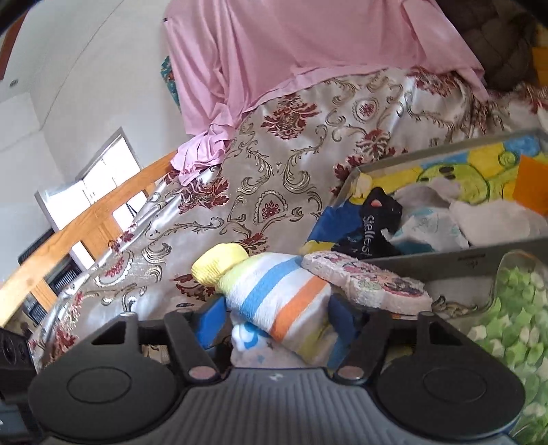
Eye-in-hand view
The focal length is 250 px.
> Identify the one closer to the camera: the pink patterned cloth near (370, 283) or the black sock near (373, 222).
The pink patterned cloth
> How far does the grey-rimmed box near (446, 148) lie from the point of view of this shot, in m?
0.330 m
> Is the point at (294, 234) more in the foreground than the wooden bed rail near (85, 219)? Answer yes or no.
Yes
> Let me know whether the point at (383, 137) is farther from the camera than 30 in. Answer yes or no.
No
